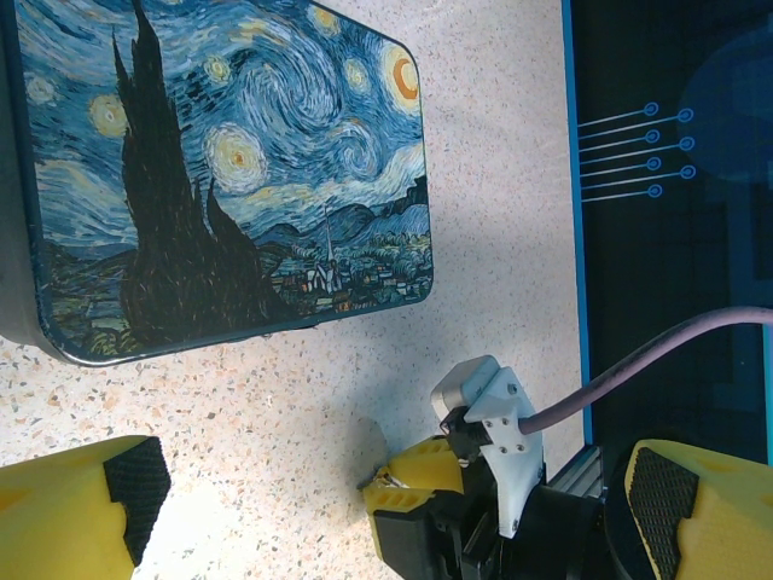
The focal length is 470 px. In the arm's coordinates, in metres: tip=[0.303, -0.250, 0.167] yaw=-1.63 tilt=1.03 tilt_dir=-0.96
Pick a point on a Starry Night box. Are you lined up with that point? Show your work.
Starry Night box: at (213, 174)
Spot straight below the gripper: (94, 393)
Offset right in the picture ≈ 0.005 m
Offset up in the picture ≈ 0.076 m
Picture right, in the arm's axes = (cos(yaw), sin(yaw)) = (cos(-1.63), sin(-1.63)) = (-0.059, -0.998)
Picture up, in the arm's axes = (-sin(yaw), cos(yaw)) = (0.998, -0.059)
Move = offset right × picture right + offset up × picture up = 0.005 × (-0.059, -0.998) + 0.076 × (0.998, -0.059) = (0.076, -0.009) m
Goal = tip + move = (0.303, -0.250) + (0.076, -0.009) = (0.379, -0.259) m
Length of the move = √(0.076² + (-0.009)²) = 0.077 m
Lined up (within 0.02 m)? 0.077 ≥ 0.02, so no
